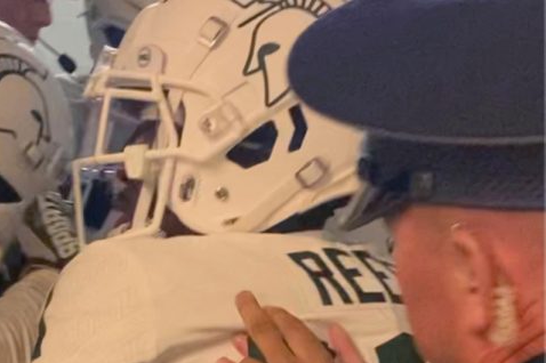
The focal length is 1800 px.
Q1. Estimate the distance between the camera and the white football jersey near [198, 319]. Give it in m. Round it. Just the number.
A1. 1.8

